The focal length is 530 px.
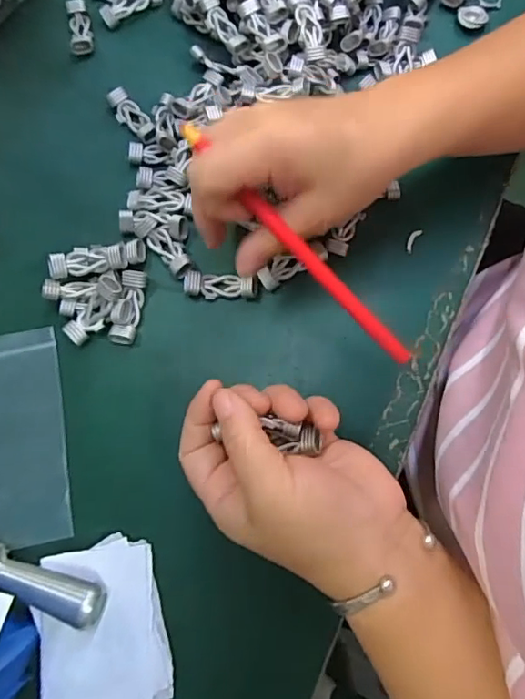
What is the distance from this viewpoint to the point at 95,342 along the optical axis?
13.15 inches

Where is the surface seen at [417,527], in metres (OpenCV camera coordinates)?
(0.074, 0.080, 0.249)

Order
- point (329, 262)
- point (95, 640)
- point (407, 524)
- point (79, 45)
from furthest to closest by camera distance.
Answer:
1. point (79, 45)
2. point (329, 262)
3. point (95, 640)
4. point (407, 524)

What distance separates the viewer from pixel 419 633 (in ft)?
0.742

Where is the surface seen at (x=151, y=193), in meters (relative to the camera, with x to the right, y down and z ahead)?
(-0.070, -0.106, 0.344)

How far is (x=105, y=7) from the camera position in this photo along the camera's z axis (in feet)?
1.220

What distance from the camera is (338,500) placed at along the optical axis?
0.232 m

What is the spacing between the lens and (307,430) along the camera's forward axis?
275mm

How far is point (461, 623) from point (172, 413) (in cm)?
18.8

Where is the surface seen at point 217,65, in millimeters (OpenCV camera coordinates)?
(-29, -203, 355)

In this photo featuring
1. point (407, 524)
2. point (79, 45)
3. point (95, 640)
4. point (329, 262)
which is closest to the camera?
point (407, 524)

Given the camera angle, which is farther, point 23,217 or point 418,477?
point 418,477

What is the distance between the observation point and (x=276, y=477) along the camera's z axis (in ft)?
0.765

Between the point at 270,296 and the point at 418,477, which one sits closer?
the point at 270,296

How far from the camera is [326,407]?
263 millimetres

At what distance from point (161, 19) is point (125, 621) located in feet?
1.301

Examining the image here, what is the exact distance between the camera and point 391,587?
0.228 meters

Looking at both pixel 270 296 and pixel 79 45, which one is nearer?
pixel 270 296

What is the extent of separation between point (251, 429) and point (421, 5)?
1.086ft

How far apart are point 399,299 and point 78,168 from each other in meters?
0.231

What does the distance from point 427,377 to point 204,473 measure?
0.482 feet

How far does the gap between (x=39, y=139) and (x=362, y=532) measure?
1.043 ft

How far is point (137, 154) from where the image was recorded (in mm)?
353
